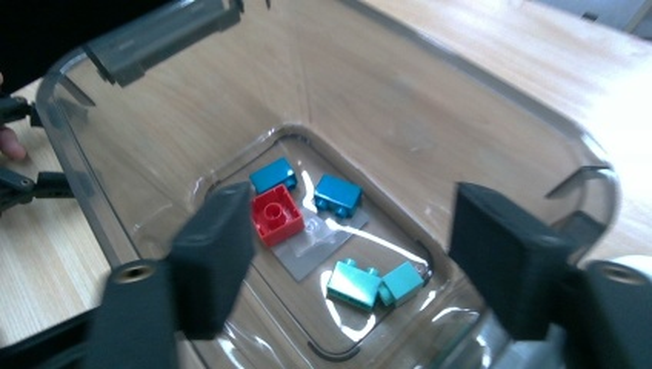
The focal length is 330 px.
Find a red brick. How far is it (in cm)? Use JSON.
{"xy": [277, 214], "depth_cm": 24.3}
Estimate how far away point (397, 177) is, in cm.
25.8
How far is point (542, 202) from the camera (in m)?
0.141
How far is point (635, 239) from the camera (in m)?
0.229
